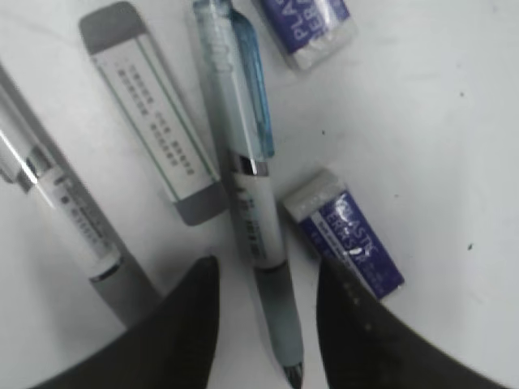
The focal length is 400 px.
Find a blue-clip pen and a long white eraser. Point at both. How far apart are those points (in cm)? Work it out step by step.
Blue-clip pen: at (247, 186), depth: about 12.1 cm
Long white eraser: at (155, 113), depth: about 11.2 cm
Difference in the image plane: about 3.3 cm
Depth difference = 12.1 - 11.2 = 0.9 cm
Distance = sqrt(difference in the image plane^2 + depth difference^2) = sqrt(3.3^2 + 0.9^2) = 3.4 cm
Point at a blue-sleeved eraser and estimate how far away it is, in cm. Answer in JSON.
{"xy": [353, 244], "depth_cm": 13.0}
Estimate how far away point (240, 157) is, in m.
0.119
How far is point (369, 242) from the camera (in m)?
0.131
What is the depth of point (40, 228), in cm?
12.0
